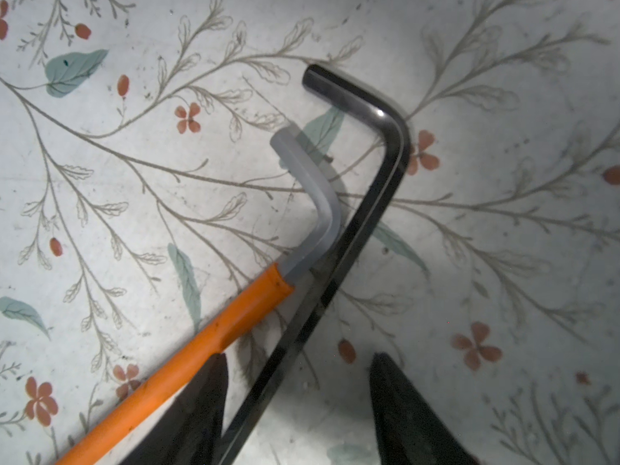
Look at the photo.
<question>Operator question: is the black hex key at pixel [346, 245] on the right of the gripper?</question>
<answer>yes</answer>
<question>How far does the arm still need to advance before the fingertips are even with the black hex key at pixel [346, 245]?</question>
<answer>It's 2.0 centimeters.</answer>
